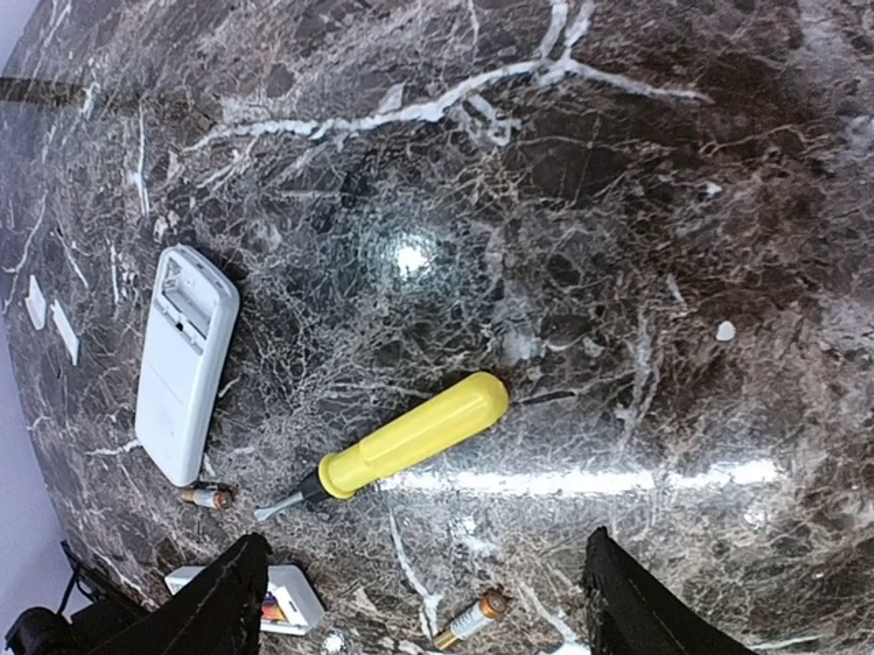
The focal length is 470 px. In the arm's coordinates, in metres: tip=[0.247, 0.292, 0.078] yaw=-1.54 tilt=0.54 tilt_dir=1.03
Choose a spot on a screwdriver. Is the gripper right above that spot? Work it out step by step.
Screwdriver: pixel (471, 405)
Where the gripper would land: (515, 451)
Gap right in the image ≈ -0.010 m
Gap up in the image ≈ 0.020 m
Image right, in the arm's axes = (cos(yaw), sin(yaw)) = (cos(-1.54), sin(-1.54)) = (0.031, -1.000)
Image up, in the arm's axes = (-sin(yaw), cos(yaw)) = (1.000, 0.031)
Move = gap right × image right + gap up × image up = -0.010 × (0.031, -1.000) + 0.020 × (1.000, 0.031) = (0.020, 0.011) m
New position = tip + move = (0.247, 0.292) + (0.020, 0.011) = (0.267, 0.303) m
Distance to move = √(0.020² + 0.011²) = 0.023 m
Lined up (within 0.02 m)? 0.023 ≥ 0.02, so no
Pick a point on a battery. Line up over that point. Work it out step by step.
Battery: pixel (489, 607)
Where the gripper would land: (515, 451)
Gap right in the image ≈ -0.003 m
Gap up in the image ≈ -0.066 m
Image right, in the arm's axes = (cos(yaw), sin(yaw)) = (cos(-1.54), sin(-1.54)) = (0.031, -1.000)
Image up, in the arm's axes = (-sin(yaw), cos(yaw)) = (1.000, 0.031)
Move = gap right × image right + gap up × image up = -0.003 × (0.031, -1.000) + (-0.066) × (1.000, 0.031) = (-0.066, 0.001) m
New position = tip + move = (0.247, 0.292) + (-0.066, 0.001) = (0.181, 0.293) m
Distance to move = √((-0.066)² + 0.001²) = 0.066 m
Lined up already (within 0.02 m)? 0.066 ≥ 0.02, so no
